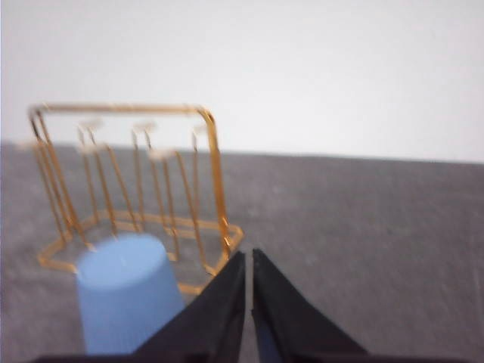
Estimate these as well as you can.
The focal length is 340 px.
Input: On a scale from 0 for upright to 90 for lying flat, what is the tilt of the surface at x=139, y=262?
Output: about 87°
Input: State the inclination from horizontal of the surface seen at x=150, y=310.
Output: about 79°
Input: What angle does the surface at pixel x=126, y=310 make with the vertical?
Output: about 10°
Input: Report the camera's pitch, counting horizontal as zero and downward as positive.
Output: about 23°
